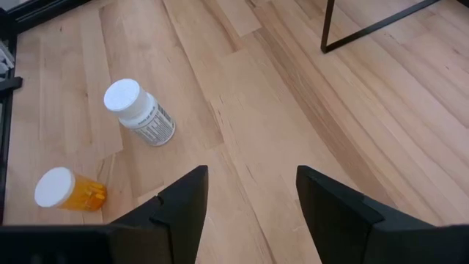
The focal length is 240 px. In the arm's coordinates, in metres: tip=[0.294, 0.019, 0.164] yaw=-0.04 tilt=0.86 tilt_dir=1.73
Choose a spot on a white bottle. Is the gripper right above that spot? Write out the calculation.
White bottle: pixel (129, 102)
Going straight down, the gripper lands at: (277, 222)
Offset right in the image ~ -0.144 m
Offset up in the image ~ 0.114 m
Image right, in the arm's axes = (cos(yaw), sin(yaw)) = (cos(-0.04), sin(-0.04)) = (0.999, -0.040)
Image up, in the arm's axes = (-sin(yaw), cos(yaw)) = (0.040, 0.999)
Move = offset right * image right + offset up * image up = -0.144 * (0.999, -0.040) + 0.114 * (0.040, 0.999) = (-0.139, 0.120) m
Goal = tip + move = (0.294, 0.019) + (-0.139, 0.120) = (0.155, 0.139) m
Distance to move = sqrt((-0.139)**2 + 0.120**2) = 0.184 m
Lined up (within 0.02 m)? 0.184 >= 0.02, so no
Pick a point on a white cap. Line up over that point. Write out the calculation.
White cap: pixel (56, 184)
Going straight down, the gripper lands at: (277, 222)
Offset right in the image ~ -0.237 m
Offset up in the image ~ 0.037 m
Image right, in the arm's axes = (cos(yaw), sin(yaw)) = (cos(-0.04), sin(-0.04)) = (0.999, -0.040)
Image up, in the arm's axes = (-sin(yaw), cos(yaw)) = (0.040, 0.999)
Move = offset right * image right + offset up * image up = -0.237 * (0.999, -0.040) + 0.037 * (0.040, 0.999) = (-0.235, 0.046) m
Goal = tip + move = (0.294, 0.019) + (-0.235, 0.046) = (0.059, 0.065) m
Distance to move = sqrt((-0.235)**2 + 0.046**2) = 0.239 m
Lined up to begin with (within 0.02 m)? 0.239 >= 0.02, so no
